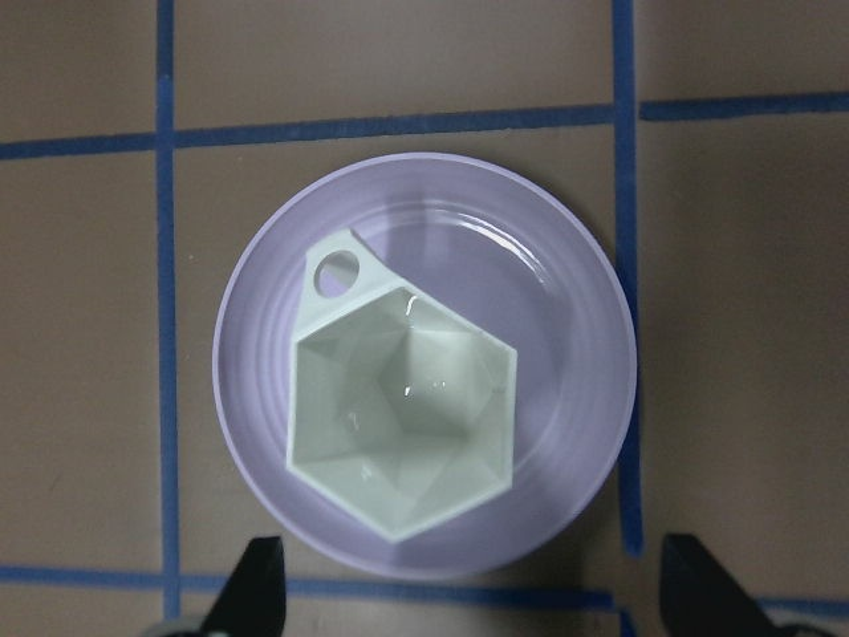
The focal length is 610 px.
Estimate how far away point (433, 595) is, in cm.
31.1
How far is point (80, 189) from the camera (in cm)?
33.7
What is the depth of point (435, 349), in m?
0.305
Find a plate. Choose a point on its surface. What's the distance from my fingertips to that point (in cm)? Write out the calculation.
Where the fingertips would meet: pixel (475, 541), depth ≈ 16.0 cm
Plate: pixel (475, 235), depth ≈ 29.9 cm
Ahead = object depth − fingertip depth = 29.9 − 16.0 = 13.9 cm
Right of the fingertips ≈ 1.0 cm
Down from the fingertips ≈ -9.8 cm
Distance = √(ahead² + right² + down²) = √(13.9² + 1.0² + (-9.8)²) = 17.0 cm
